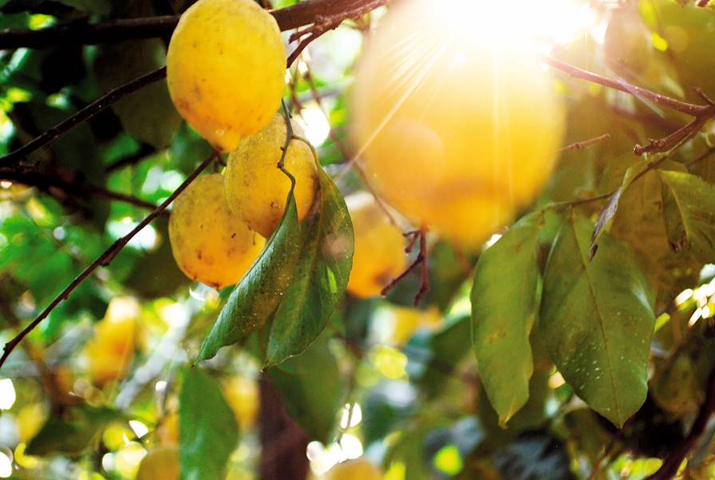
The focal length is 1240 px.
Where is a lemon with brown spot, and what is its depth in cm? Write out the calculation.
Pixel: (267, 179)
Endpoints: (251, 227), (291, 121)
Size in the image = √((291 − 251)² + (227 − 121)²) = 113 px
Real size ≈ 5.9 cm
Depth = focal length × real size / size in the image = 1240 × 5.9 / 113 = 64.7 cm
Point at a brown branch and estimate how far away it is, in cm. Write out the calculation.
Pixel: (628, 89)
Endpoints: (542, 58), (703, 113)
Size in the image = √((703 − 542)² + (113 − 58)²) = 170 px
Real size ≈ 8.9 cm
Depth = focal length × real size / size in the image = 1240 × 8.9 / 170 = 64.9 cm
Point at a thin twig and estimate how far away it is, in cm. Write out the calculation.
Pixel: (345, 148)
Endpoints: (303, 73), (393, 224)
Size in the image = √((393 − 303)² + (224 − 73)²) = 176 px
Real size ≈ 12.7 cm
Depth = focal length × real size / size in the image = 1240 × 12.7 / 176 = 89.5 cm
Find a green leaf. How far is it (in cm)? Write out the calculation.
Pixel: (507, 315)
Endpoints: (500, 422), (519, 220)
Size in the image = √((519 − 500)² + (422 − 220)²) = 203 px
Real size ≈ 11.6 cm
Depth = focal length × real size / size in the image = 1240 × 11.6 / 203 = 70.9 cm
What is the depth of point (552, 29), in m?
0.780
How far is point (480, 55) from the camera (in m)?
0.752
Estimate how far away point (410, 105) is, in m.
0.764
